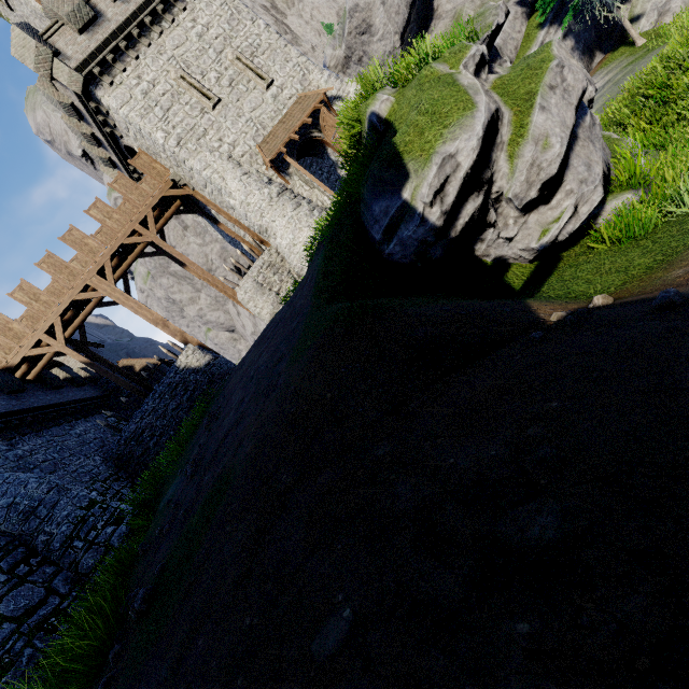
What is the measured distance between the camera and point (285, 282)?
2181 centimetres

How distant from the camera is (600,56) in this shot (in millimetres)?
22781

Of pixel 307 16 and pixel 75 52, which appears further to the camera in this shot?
pixel 307 16

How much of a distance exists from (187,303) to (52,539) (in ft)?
177

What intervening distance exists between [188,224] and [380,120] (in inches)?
1762

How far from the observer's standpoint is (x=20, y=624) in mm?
8500

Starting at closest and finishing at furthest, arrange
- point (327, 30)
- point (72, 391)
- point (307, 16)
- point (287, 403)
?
point (287, 403) < point (72, 391) < point (327, 30) < point (307, 16)

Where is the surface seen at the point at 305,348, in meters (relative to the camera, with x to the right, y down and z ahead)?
(-0.77, 0.07, 6.78)

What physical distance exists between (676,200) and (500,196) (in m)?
3.16

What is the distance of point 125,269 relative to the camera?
22641 mm

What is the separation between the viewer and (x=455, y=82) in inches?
264

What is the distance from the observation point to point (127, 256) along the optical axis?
73.9ft

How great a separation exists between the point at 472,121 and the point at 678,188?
14.8 feet

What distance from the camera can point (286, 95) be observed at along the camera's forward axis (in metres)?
20.2

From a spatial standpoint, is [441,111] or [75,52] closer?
[441,111]

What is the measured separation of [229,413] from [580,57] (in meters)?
29.9

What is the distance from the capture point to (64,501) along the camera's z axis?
1159cm

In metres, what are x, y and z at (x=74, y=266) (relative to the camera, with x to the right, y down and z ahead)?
(-15.31, -4.43, 19.56)

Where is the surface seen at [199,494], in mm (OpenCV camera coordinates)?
(-2767, 2869, 6582)

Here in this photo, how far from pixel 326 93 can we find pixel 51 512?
79.1ft

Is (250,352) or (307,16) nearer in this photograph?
(250,352)

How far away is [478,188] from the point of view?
667cm

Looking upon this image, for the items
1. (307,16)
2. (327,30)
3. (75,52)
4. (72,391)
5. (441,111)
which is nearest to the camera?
(441,111)
